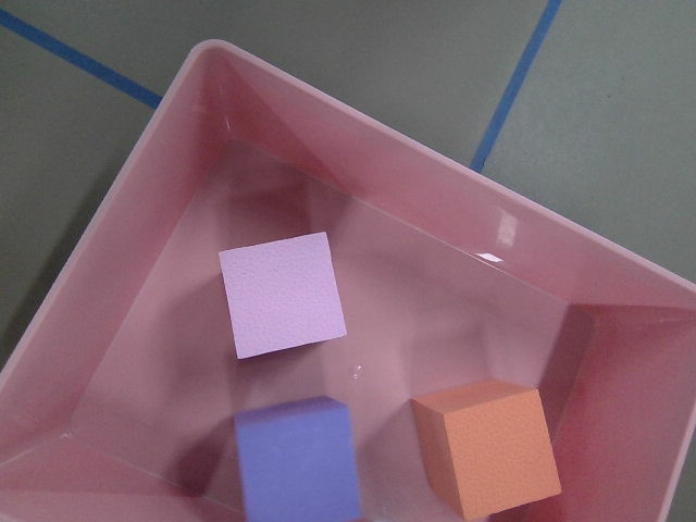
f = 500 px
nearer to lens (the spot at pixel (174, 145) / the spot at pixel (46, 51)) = spot at pixel (174, 145)
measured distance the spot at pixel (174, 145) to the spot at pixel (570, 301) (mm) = 295
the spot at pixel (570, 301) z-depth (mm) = 376
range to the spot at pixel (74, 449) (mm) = 309
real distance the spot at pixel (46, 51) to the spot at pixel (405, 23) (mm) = 265
